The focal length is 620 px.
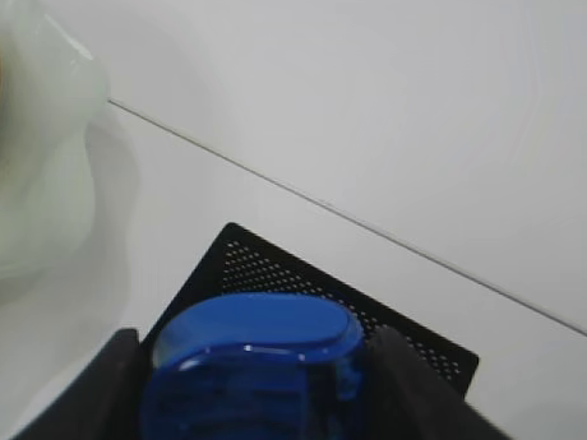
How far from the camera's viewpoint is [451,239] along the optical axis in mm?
305

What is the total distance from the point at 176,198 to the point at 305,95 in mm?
98

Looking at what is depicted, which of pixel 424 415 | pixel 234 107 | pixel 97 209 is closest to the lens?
pixel 424 415

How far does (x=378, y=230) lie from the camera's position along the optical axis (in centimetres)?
30.3

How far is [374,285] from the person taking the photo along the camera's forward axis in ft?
0.941

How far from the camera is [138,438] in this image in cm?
10.1

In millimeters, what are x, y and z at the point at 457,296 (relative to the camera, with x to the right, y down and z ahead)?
(74, 34, 288)

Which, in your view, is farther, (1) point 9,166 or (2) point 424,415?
(1) point 9,166

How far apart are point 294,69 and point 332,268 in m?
0.127

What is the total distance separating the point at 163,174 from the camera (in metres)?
0.306

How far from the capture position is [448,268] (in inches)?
11.71

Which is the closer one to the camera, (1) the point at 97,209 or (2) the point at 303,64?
(1) the point at 97,209

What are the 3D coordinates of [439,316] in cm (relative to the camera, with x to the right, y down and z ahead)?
(6.4, 4.3, 28.2)

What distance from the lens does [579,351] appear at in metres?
0.281

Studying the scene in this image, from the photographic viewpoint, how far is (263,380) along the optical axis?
102 millimetres

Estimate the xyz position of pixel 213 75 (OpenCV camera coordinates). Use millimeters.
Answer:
(-44, -80, 345)

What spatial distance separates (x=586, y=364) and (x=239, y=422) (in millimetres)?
221

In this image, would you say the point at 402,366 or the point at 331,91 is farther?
the point at 331,91

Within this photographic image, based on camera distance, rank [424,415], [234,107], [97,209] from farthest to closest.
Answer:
[234,107], [97,209], [424,415]

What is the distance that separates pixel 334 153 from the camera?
1.069 feet

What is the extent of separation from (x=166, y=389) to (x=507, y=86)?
31.7 cm

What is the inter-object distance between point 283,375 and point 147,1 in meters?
0.321

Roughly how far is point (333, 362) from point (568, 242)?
0.244 meters
